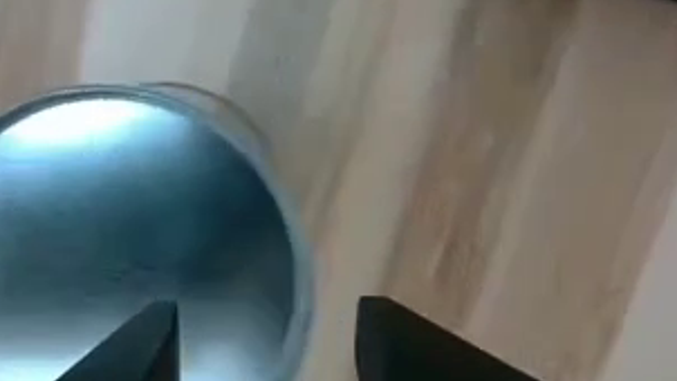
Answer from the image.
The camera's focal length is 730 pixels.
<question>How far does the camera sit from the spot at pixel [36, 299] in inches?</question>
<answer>5.5 in</answer>
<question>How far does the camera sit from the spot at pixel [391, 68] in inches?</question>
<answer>8.5 in</answer>
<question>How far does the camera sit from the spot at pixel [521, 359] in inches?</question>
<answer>9.2 in</answer>
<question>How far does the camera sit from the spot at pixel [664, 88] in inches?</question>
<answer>9.0 in</answer>
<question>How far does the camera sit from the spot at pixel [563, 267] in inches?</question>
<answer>9.1 in</answer>
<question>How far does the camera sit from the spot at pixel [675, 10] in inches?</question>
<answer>8.8 in</answer>
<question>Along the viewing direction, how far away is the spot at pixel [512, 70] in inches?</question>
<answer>8.7 in</answer>
